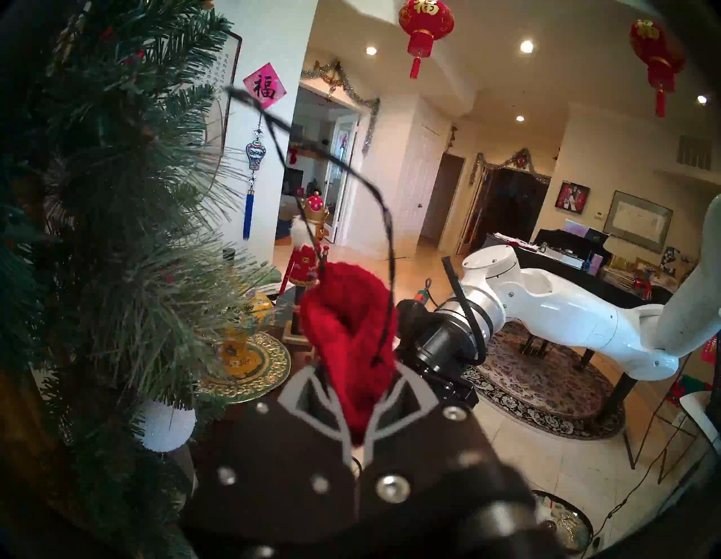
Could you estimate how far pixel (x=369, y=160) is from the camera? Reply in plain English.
About 3.83 metres.
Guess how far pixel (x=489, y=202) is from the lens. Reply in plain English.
Around 4.67 metres.
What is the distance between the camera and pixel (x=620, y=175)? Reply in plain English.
Somewhere near 2.53 metres.
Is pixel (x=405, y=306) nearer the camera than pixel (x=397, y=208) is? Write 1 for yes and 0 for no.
1
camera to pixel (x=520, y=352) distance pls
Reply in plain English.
Depth: 2.35 metres.
